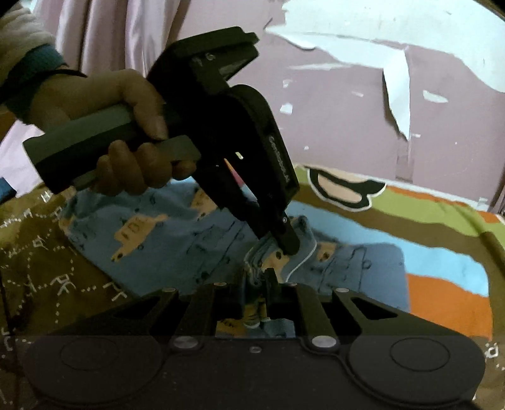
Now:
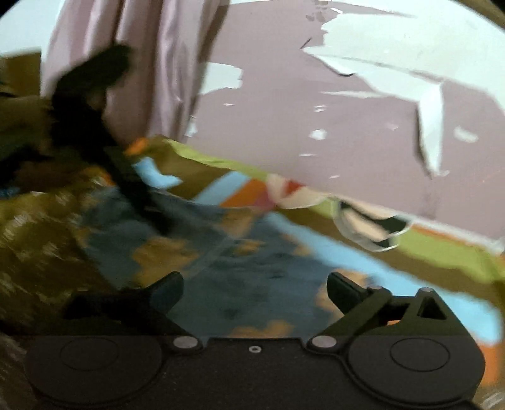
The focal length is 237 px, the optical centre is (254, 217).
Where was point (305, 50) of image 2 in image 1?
[267, 30]
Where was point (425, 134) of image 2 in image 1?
[392, 99]
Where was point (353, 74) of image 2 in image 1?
[315, 48]
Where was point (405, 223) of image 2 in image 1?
[379, 186]
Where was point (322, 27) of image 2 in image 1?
[282, 7]
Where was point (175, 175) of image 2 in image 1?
hidden
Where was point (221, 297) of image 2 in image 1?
[198, 262]
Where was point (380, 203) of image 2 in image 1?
[355, 170]
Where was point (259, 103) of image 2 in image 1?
hidden
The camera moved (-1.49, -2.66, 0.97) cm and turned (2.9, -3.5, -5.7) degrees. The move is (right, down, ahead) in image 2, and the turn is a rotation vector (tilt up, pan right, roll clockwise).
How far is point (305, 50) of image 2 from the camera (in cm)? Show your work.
In image 1: (267, 30)
Lens distortion: too large to triangulate
Depth ≈ 39.9 cm
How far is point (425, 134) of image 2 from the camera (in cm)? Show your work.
In image 1: (392, 99)
Lens distortion: too large to triangulate
Depth ≈ 35.6 cm
